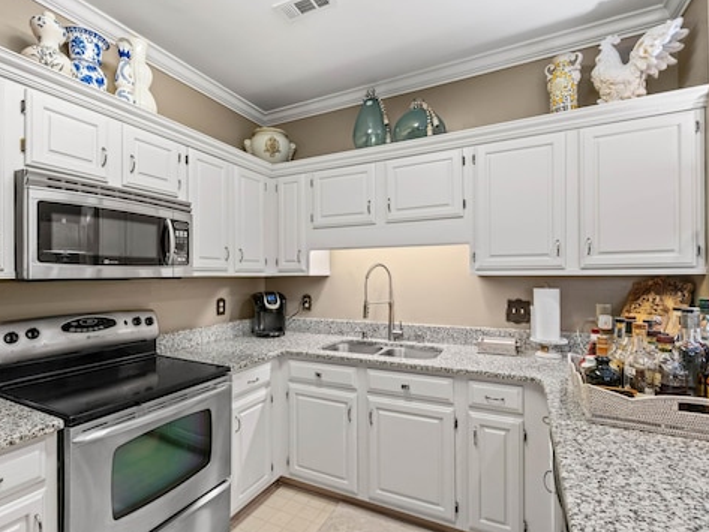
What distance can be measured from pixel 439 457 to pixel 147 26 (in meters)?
2.79

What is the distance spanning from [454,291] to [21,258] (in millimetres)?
2276

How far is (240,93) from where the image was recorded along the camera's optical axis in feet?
9.56

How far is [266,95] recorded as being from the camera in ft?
9.67

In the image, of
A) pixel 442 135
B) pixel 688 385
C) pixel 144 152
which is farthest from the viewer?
pixel 442 135

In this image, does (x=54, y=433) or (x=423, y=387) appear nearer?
(x=54, y=433)

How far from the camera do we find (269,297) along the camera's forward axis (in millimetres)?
2858

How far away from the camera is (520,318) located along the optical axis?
7.96 ft

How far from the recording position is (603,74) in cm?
213

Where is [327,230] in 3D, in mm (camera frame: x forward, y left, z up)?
(2709, 197, 245)

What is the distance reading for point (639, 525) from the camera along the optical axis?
2.38 ft

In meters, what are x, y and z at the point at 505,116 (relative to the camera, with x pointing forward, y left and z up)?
(2.55, -0.94, 0.94)

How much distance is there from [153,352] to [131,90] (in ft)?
4.67

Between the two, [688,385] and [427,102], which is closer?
[688,385]

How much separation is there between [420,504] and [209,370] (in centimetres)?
130

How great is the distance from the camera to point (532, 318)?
2.30 m

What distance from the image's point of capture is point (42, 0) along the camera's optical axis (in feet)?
5.86

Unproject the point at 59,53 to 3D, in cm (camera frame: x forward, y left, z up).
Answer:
(165, 130, 93)

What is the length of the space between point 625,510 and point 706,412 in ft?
1.84

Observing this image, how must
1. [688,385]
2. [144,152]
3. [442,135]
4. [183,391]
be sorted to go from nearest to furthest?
1. [688,385]
2. [183,391]
3. [144,152]
4. [442,135]

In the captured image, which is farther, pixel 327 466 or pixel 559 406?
pixel 327 466

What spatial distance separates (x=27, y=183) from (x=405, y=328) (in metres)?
2.18

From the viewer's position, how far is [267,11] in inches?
80.1
